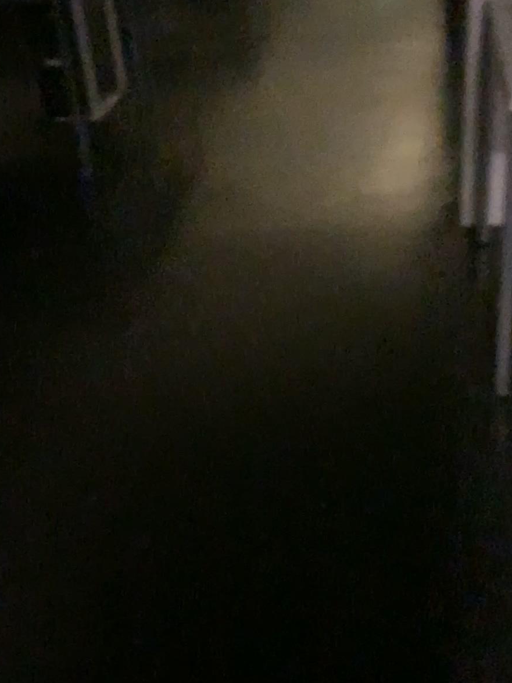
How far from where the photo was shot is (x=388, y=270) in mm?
2775

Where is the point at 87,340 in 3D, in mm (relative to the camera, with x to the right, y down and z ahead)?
(-459, -4, 2568)

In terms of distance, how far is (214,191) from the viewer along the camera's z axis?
3346mm

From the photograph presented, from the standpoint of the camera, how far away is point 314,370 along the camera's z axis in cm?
238

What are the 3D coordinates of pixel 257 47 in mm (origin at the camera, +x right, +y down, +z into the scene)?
(9, -1509, 4736)

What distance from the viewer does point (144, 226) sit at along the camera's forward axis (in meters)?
3.15

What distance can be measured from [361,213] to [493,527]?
4.74ft

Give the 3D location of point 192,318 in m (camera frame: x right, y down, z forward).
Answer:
(-0.18, -0.06, 2.62)

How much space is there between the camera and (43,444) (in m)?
2.21

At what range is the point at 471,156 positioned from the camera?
3224mm

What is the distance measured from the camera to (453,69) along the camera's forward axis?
418 cm

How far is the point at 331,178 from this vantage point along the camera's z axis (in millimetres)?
3355

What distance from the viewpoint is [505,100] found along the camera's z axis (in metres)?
1.94
